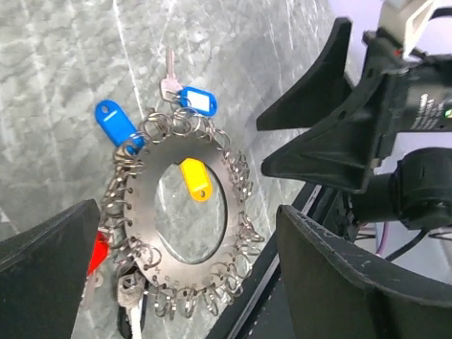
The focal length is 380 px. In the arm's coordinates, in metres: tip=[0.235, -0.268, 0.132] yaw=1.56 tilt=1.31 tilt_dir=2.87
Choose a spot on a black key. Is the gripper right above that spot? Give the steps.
Black key: pixel (125, 320)
Spot straight below the gripper: (55, 237)
Gap right in the image ≈ 0.057 m
Gap up in the image ≈ -0.049 m
Image right, in the arm's axes = (cos(yaw), sin(yaw)) = (cos(1.56), sin(1.56)) = (0.011, 1.000)
Image up, in the arm's axes = (-sin(yaw), cos(yaw)) = (-1.000, 0.011)
Move = gap right × image right + gap up × image up = 0.057 × (0.011, 1.000) + (-0.049) × (-1.000, 0.011) = (0.050, 0.056) m
Target = tip + move = (0.235, -0.268) + (0.050, 0.056) = (0.285, -0.212) m
Length of the move = √(0.050² + 0.056²) = 0.075 m
Lined up (within 0.02 m)? 0.075 ≥ 0.02, so no
